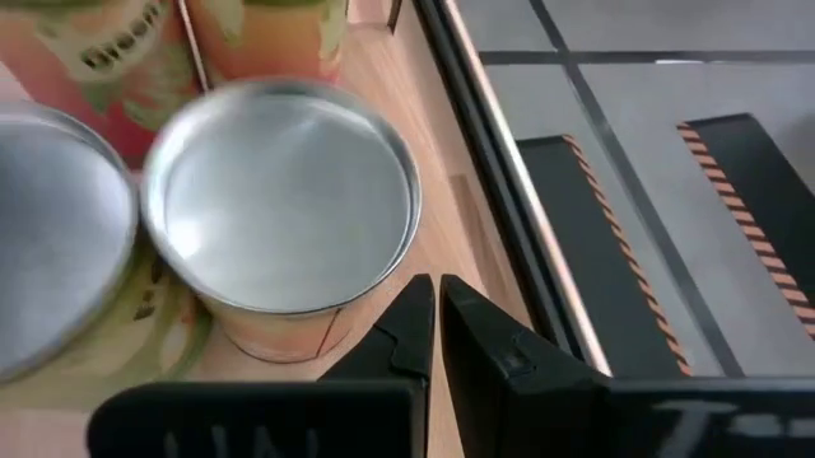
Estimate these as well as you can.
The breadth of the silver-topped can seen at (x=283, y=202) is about 6.9 cm.
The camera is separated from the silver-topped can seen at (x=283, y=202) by 10.9 cm.
